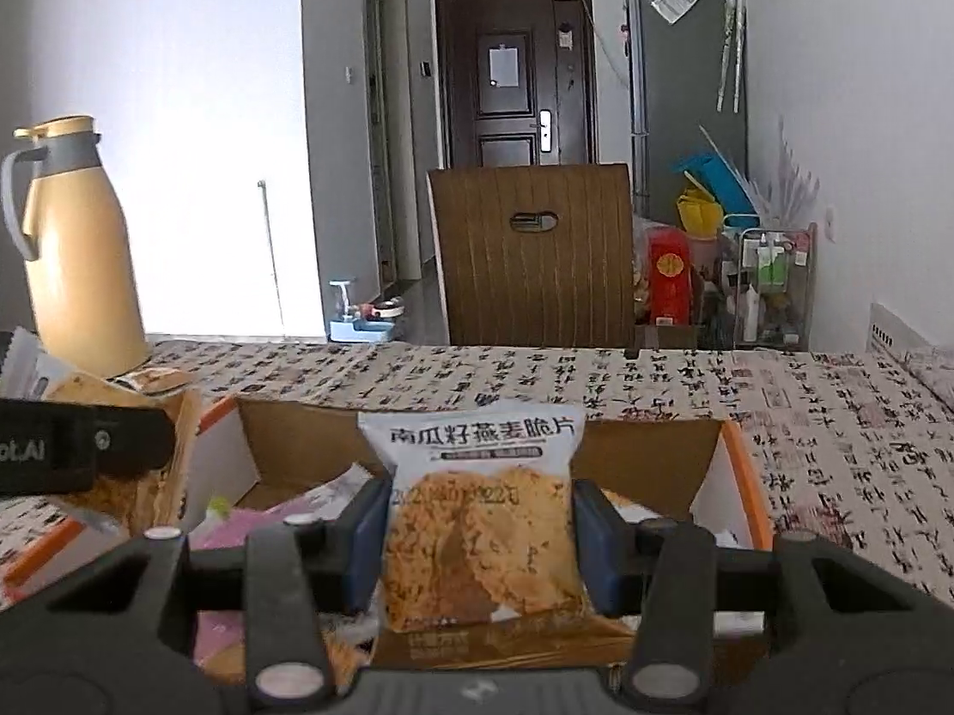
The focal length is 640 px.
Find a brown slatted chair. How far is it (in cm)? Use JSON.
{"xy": [534, 257], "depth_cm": 119.7}
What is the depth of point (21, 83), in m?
2.773
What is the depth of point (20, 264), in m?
3.166
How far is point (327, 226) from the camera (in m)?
2.939
